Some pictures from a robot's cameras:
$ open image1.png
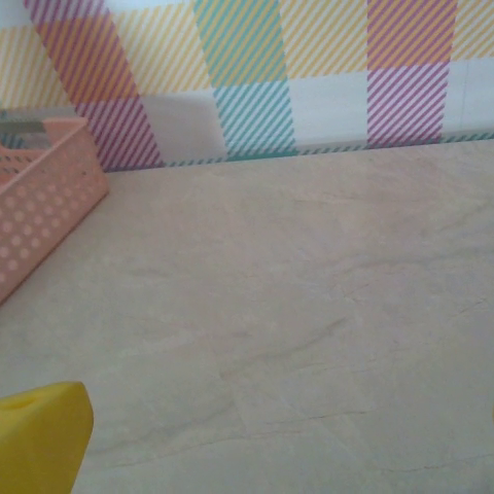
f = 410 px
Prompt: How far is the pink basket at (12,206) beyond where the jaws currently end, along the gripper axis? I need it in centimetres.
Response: 25.0

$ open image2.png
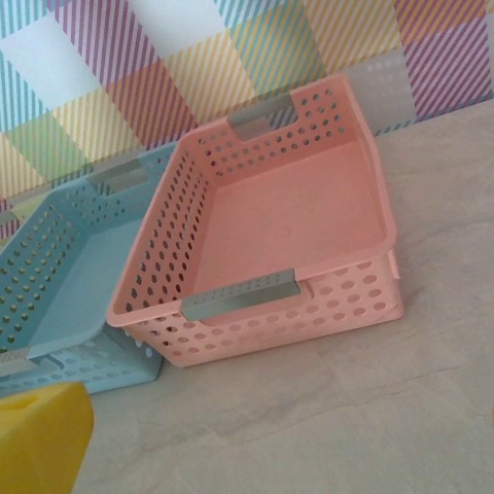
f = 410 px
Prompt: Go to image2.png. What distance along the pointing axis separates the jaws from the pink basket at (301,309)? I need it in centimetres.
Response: 15.8

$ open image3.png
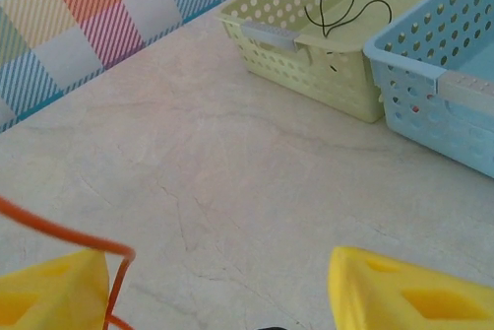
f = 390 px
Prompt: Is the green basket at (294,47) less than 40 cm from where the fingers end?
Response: yes

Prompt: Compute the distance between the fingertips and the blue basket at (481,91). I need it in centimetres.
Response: 18.7

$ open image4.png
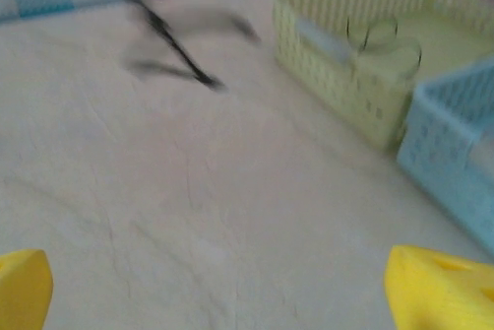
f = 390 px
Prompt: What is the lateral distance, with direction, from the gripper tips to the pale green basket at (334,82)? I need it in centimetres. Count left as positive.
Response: -12.1

